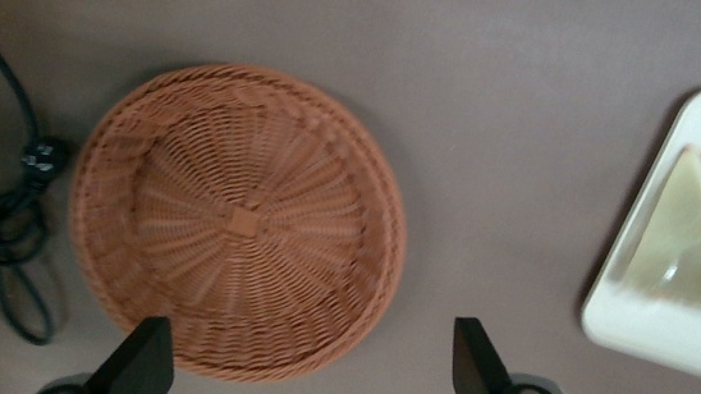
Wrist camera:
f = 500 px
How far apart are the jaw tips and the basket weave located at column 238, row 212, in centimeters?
about 31.6cm

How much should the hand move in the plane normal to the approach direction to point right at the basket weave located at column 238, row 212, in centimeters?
left by 9.4cm, down by 4.2cm

